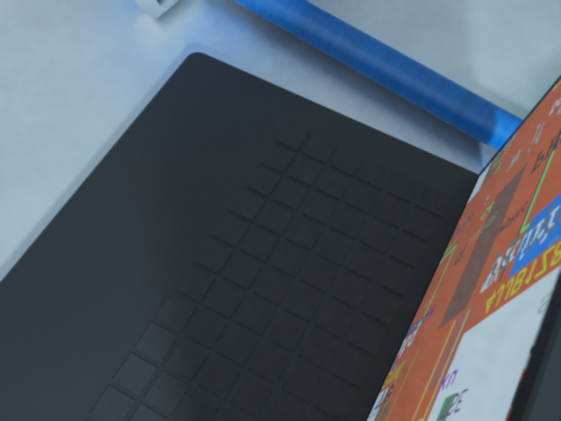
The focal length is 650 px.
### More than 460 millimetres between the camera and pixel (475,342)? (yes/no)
no

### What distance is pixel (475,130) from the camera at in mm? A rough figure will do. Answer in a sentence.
It's 409 millimetres away.

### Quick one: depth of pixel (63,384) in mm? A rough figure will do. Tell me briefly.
327 millimetres from the camera.

